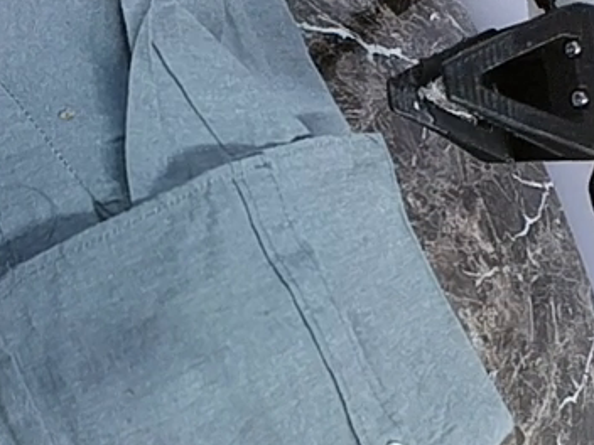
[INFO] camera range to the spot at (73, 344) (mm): 176
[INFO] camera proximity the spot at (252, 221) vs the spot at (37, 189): spot at (37, 189)
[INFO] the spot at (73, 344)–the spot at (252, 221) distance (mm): 97
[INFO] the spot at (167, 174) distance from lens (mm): 236
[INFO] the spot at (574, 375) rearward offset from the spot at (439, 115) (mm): 249
